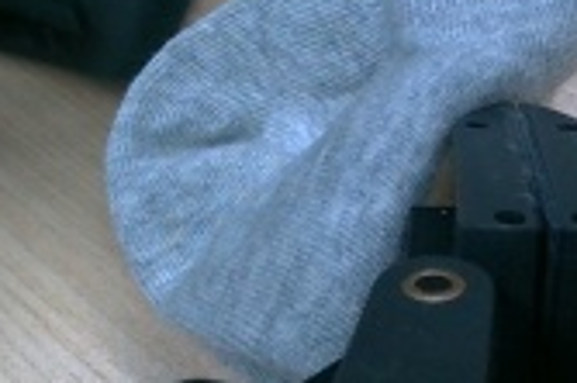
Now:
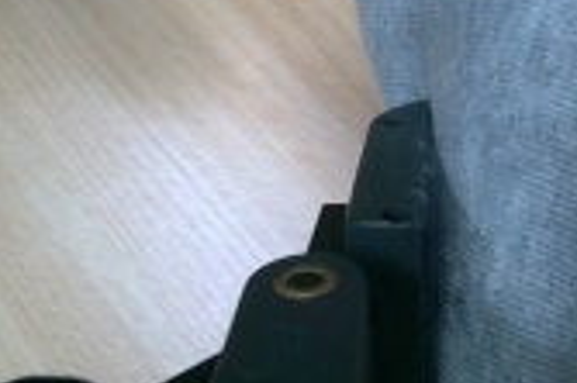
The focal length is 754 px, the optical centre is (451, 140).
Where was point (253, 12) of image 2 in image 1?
hidden
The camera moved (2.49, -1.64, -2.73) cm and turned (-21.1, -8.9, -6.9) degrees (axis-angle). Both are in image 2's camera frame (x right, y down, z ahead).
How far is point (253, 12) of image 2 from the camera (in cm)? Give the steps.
Match in image 1: hidden, so can't triangulate
Depth ≈ 16.8 cm
